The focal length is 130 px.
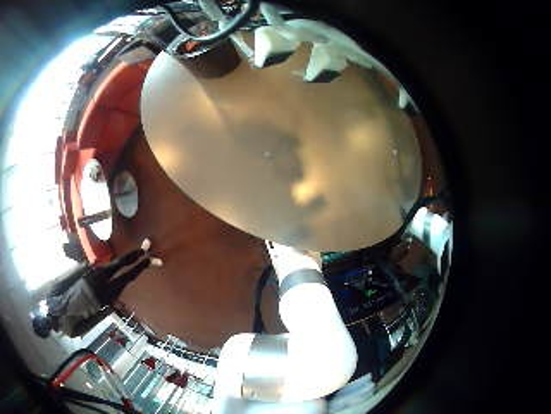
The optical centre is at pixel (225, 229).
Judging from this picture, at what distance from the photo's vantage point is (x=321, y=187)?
0.639 feet

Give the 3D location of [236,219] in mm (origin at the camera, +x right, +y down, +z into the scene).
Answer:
(27, -21, 267)

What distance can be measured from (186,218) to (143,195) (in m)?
0.637

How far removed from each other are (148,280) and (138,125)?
7.316 feet

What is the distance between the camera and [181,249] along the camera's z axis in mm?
1398

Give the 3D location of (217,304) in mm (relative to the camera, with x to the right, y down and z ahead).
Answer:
(-78, 972, 1534)

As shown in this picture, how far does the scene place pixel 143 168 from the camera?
3.988 ft

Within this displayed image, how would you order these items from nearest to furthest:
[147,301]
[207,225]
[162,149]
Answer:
[162,149] → [207,225] → [147,301]

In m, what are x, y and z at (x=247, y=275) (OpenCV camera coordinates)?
(0.238, 0.463, 1.263)

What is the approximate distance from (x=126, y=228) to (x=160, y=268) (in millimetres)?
796

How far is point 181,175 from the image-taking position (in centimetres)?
26.9

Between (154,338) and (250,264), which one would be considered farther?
(154,338)

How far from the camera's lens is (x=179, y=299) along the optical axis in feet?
5.769

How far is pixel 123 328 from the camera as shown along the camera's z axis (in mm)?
2511

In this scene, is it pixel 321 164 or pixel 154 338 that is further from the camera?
pixel 154 338

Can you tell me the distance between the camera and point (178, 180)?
276 mm

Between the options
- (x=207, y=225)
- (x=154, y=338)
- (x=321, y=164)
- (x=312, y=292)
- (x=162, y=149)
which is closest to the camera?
(x=312, y=292)

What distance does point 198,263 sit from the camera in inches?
54.68

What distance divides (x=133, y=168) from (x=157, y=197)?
54.2cm

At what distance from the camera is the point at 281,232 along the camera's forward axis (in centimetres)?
24.7

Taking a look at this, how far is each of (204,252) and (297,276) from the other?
1186 mm

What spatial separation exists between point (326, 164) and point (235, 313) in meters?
1.801

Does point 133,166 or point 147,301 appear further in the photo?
point 147,301
